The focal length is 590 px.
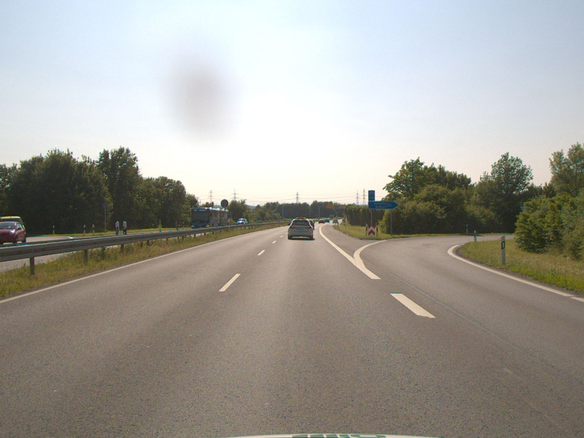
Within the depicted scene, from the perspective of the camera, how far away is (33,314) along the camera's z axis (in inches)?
373

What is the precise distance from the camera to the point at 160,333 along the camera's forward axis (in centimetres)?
787

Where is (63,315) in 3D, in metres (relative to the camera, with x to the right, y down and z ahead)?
(-3.56, 1.43, 9.28)

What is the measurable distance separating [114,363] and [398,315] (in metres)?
4.71

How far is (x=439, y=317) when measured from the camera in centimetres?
927

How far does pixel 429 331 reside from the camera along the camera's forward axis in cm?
815

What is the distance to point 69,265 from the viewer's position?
63.2 ft

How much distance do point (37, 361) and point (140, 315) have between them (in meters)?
2.86

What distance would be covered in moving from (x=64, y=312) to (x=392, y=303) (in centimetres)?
561

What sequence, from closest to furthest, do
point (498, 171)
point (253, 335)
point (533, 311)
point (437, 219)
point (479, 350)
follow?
1. point (479, 350)
2. point (253, 335)
3. point (533, 311)
4. point (437, 219)
5. point (498, 171)

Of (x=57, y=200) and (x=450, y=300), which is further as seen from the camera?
(x=57, y=200)

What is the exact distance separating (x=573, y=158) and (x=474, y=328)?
7918 cm

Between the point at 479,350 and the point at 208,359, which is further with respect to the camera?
the point at 479,350

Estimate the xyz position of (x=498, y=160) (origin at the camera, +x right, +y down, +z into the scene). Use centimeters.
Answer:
(2705, -727, 7667)

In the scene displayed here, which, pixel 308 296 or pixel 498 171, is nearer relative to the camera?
pixel 308 296

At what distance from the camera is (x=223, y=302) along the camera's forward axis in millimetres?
10661

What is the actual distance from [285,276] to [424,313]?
6312 millimetres

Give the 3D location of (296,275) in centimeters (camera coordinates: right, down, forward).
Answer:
(11, 146, 1598)

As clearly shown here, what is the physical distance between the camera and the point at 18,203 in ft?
261

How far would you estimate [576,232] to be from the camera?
27.0 m

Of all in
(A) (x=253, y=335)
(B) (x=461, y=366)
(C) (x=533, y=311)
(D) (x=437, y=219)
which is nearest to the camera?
(B) (x=461, y=366)

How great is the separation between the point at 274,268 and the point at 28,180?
70.3 metres

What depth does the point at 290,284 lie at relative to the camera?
1389 centimetres
